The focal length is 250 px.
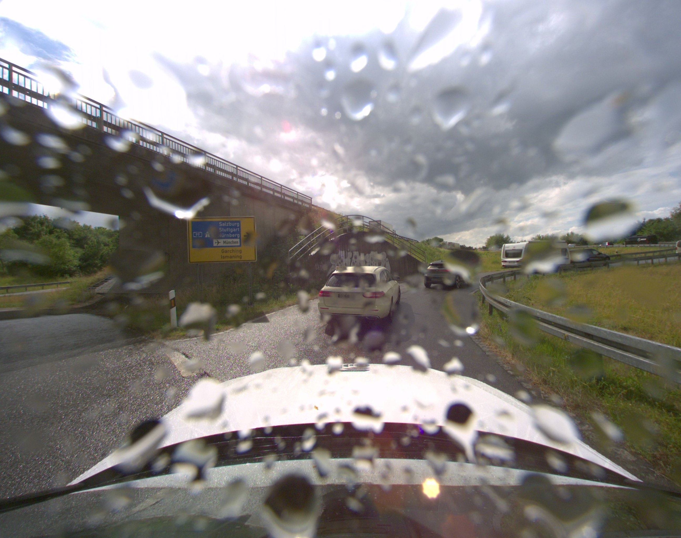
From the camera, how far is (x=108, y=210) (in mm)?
16251

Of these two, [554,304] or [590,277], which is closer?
[554,304]

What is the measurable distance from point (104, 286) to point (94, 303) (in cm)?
345

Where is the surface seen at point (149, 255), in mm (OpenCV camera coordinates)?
(-13876, -817, 18072)

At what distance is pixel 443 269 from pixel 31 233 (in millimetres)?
89129

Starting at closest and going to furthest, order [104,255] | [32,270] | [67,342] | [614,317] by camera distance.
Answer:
[67,342] → [614,317] → [32,270] → [104,255]

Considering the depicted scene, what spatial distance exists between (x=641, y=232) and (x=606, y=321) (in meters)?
97.2

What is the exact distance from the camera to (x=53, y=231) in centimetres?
5878

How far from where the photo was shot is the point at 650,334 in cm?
529

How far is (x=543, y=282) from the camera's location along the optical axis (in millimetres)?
13296

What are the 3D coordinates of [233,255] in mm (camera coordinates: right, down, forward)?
(-4419, -485, 10111)

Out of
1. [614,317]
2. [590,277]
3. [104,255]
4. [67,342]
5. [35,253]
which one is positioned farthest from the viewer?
[104,255]

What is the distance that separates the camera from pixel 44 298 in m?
17.4

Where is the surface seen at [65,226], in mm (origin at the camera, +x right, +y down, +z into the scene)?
(-70573, -10156, 64145)

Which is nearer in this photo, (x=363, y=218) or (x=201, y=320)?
(x=201, y=320)

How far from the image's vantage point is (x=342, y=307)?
6.04 m

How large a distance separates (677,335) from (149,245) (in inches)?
958

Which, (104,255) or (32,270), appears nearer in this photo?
(32,270)

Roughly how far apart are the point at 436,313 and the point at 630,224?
104596mm

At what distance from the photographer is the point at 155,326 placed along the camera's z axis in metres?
6.70

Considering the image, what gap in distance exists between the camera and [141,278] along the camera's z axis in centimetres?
1804

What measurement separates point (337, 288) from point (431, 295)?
6843 mm

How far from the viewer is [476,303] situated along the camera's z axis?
896 centimetres
